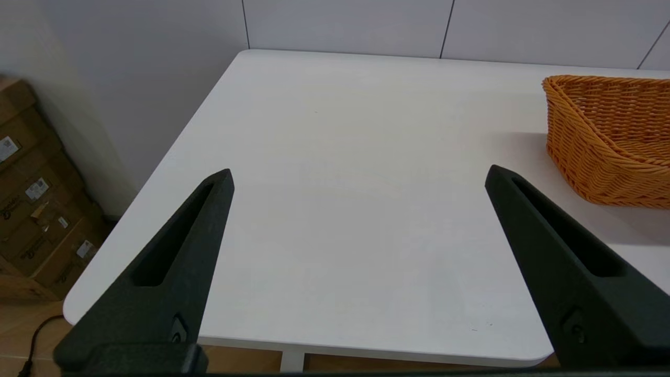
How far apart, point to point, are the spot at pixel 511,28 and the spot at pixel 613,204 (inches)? 16 in
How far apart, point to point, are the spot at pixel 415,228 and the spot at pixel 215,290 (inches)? 8 in
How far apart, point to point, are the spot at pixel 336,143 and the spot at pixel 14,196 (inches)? 34 in
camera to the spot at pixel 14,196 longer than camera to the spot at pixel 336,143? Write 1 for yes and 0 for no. 1
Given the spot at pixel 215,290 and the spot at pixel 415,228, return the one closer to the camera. the spot at pixel 215,290
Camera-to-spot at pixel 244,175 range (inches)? 16 in
